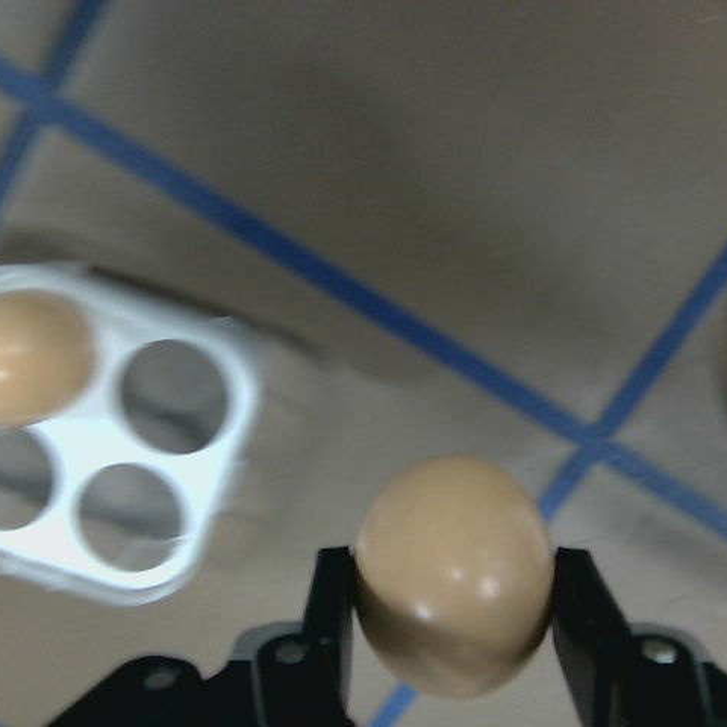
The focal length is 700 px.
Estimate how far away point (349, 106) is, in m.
0.235
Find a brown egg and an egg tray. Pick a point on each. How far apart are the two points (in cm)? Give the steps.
Brown egg: at (455, 553), depth: about 13.0 cm
Egg tray: at (138, 491), depth: about 26.5 cm
Difference across the image: about 10.7 cm
Depth difference = 26.5 - 13.0 = 13.5 cm
Total distance = sqrt(difference across the image^2 + depth difference^2) = sqrt(10.7^2 + 13.5^2) = 17.2 cm
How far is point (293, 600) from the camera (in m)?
0.283
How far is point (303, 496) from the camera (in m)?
0.272
